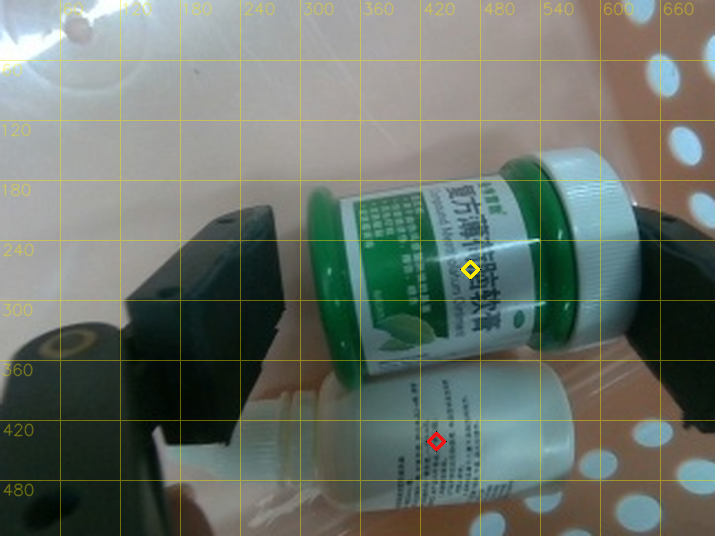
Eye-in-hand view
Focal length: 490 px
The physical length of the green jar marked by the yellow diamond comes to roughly 5.4 centimetres.
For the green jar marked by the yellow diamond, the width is 3.3 centimetres.
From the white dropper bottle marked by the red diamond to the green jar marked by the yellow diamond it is 3.7 centimetres.
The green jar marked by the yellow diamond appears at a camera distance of 8.1 centimetres.
